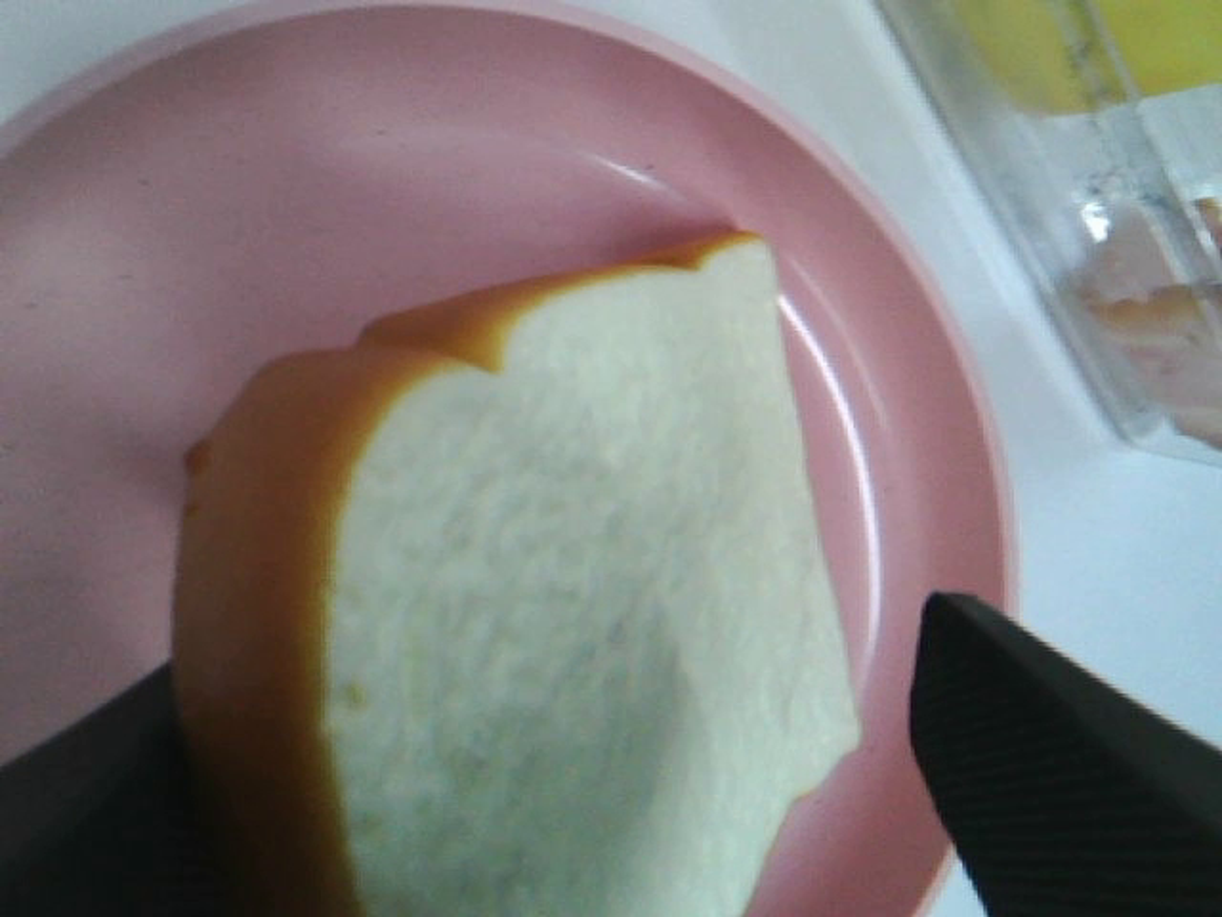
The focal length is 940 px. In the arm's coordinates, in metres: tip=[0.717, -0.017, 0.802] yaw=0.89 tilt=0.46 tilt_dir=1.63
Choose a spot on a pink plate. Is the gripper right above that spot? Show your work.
Pink plate: at (273, 176)
Spot straight below the gripper: (479, 556)
Offset right in the image ≈ -0.037 m
Offset up in the image ≈ 0.070 m
Image right, in the arm's axes = (cos(yaw), sin(yaw)) = (cos(0.89), sin(0.89)) = (0.629, 0.777)
Image up, in the arm's axes = (-sin(yaw), cos(yaw)) = (-0.777, 0.629)
Move = offset right · image right + offset up · image up = -0.037 · (0.629, 0.777) + 0.070 · (-0.777, 0.629) = (-0.078, 0.015) m
Goal = tip + move = (0.717, -0.017) + (-0.078, 0.015) = (0.639, -0.002) m
Distance to move = √((-0.078)² + 0.015²) = 0.079 m
Lined up (within 0.02 m)? 0.079 ≥ 0.02, so no
